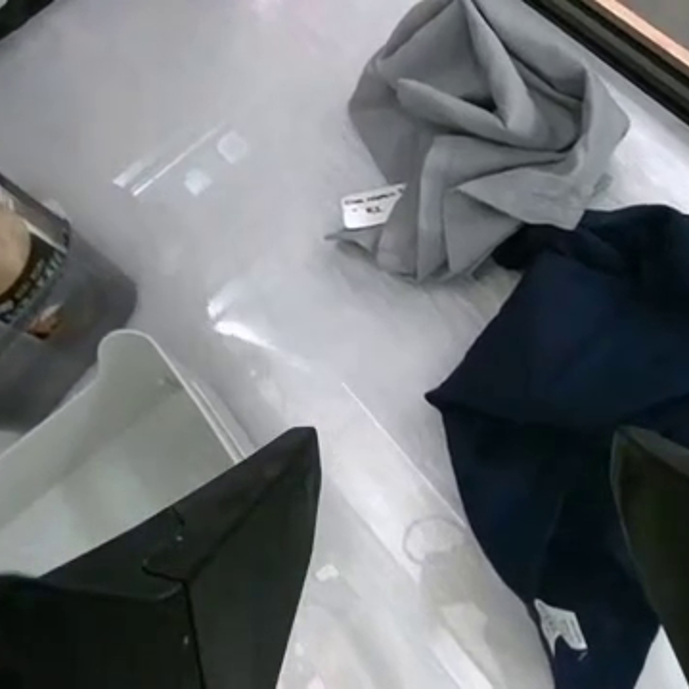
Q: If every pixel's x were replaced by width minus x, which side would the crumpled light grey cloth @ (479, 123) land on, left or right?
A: left
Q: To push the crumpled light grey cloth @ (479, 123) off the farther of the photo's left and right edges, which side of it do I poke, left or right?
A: right
